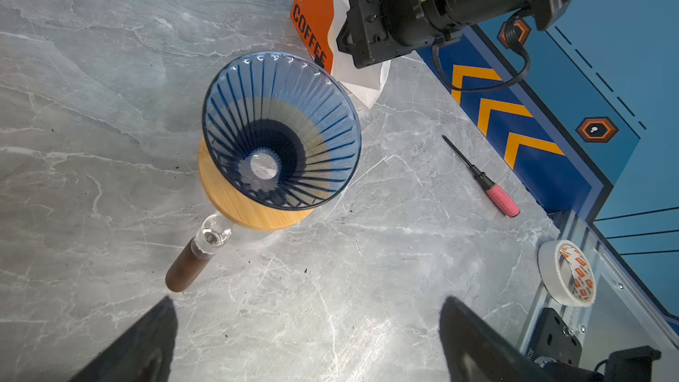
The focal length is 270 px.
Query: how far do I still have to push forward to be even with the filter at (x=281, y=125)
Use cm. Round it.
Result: 14cm
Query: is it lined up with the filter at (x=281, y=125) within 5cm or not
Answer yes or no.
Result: yes
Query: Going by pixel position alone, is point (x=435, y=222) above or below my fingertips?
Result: above
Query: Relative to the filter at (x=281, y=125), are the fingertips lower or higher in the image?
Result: lower
